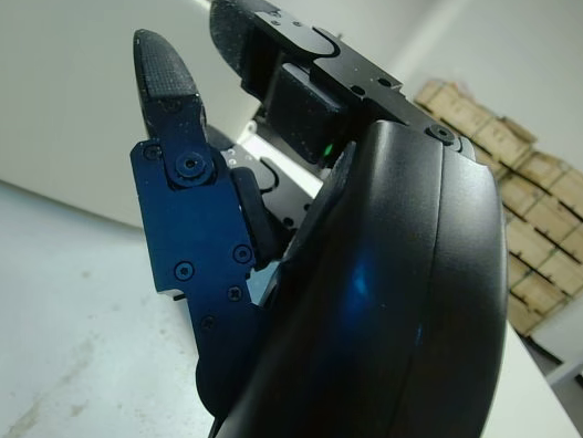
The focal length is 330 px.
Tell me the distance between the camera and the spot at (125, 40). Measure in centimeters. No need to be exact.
around 17 cm
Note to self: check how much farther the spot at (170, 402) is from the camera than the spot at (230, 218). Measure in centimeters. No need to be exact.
around 10 cm
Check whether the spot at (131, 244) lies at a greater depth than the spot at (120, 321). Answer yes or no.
yes
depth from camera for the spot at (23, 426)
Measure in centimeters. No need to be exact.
around 13 cm
